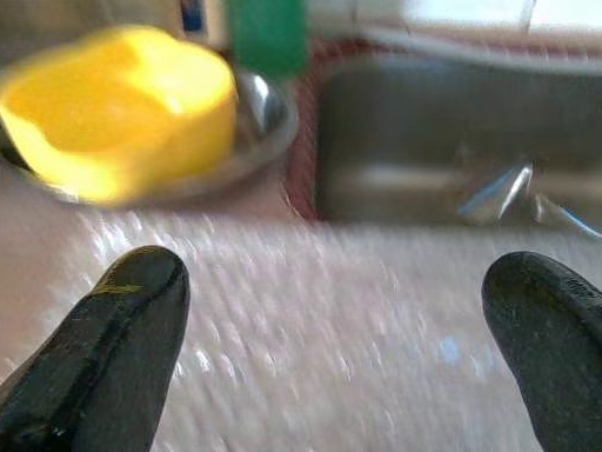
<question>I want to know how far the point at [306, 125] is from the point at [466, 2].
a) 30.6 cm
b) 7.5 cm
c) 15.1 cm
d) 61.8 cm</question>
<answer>a</answer>
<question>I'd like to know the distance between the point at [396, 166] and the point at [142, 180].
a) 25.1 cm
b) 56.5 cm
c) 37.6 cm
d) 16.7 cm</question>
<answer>c</answer>
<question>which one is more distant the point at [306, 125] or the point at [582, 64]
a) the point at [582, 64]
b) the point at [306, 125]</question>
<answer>a</answer>
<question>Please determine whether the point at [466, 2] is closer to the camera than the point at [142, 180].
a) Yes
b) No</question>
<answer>b</answer>
